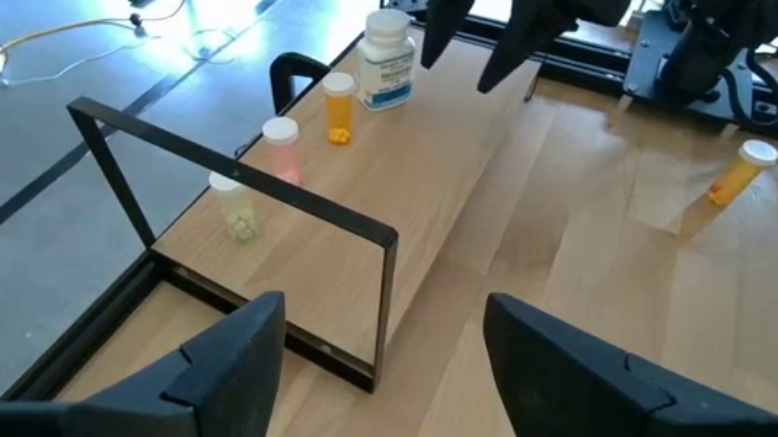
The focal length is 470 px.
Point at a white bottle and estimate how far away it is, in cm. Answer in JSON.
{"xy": [386, 45], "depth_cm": 41.9}
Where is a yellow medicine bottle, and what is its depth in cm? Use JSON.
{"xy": [759, 155], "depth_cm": 40.0}
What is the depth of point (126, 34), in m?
2.150
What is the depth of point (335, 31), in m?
2.156
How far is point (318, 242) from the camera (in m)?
0.369
